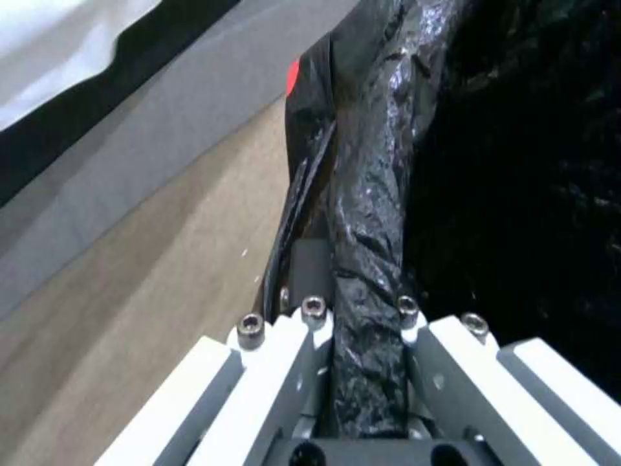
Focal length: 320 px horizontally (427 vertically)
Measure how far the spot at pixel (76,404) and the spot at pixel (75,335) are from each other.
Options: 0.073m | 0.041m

0.073m

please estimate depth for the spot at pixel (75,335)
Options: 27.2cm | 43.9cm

43.9cm

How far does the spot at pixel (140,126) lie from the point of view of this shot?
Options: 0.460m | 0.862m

0.460m

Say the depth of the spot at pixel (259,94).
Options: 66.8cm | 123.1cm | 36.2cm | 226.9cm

66.8cm

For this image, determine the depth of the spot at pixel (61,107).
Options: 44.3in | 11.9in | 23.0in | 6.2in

11.9in

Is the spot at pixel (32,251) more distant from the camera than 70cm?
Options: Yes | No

No

